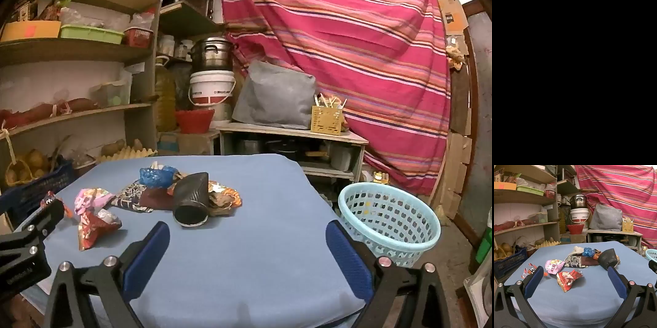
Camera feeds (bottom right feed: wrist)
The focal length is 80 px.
Seen from the camera, of the crumpled red wrapper @ x=568, y=279 and the blue cover @ x=587, y=296 the further one is the crumpled red wrapper.
Between the point at x=557, y=255 and the point at x=553, y=191, the object deeper in the scene is the point at x=553, y=191.
In the depth comparison of the point at x=568, y=193 and the point at x=535, y=210, the closer one is the point at x=535, y=210.
The estimated distance from the blue cover @ x=587, y=296 to the crumpled red wrapper @ x=568, y=279 is 0.08 meters.
Of the point at x=630, y=191 and the point at x=581, y=288, the one farther from the camera is the point at x=630, y=191.
The point at x=606, y=231 appears at a camera distance of 0.92 meters.
